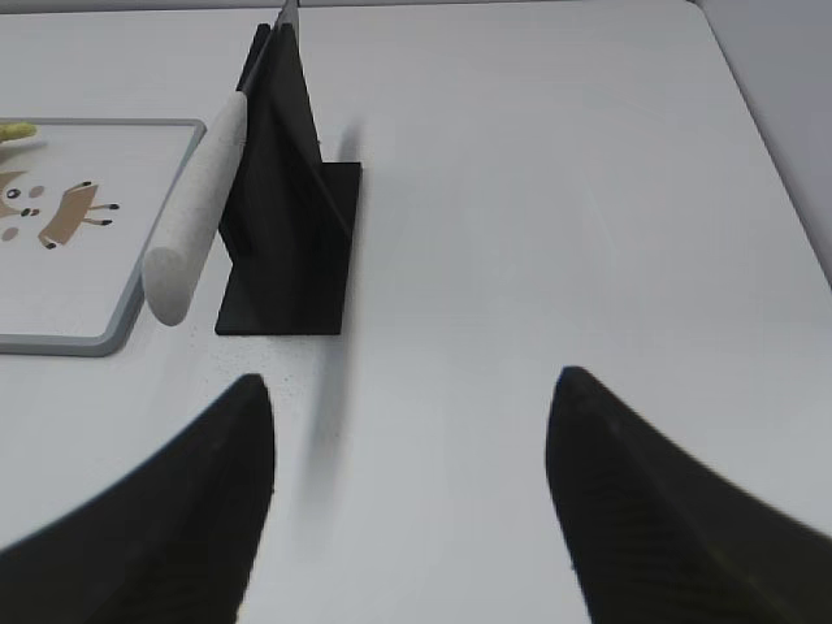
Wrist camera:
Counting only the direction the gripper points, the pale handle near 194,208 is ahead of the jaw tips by 0.152m.
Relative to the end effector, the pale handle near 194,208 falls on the left.
